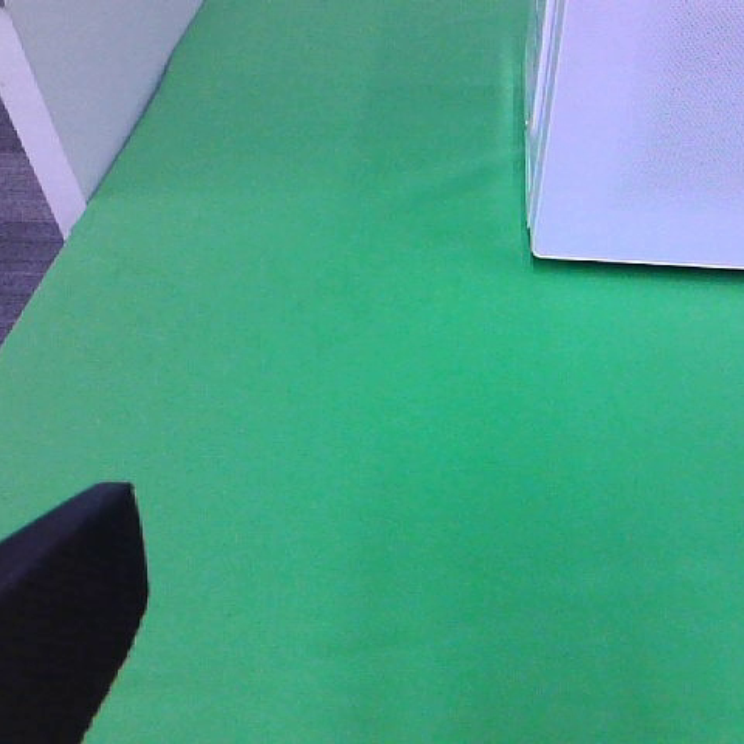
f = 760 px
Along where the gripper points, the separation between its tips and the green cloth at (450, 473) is 26.6 centimetres.
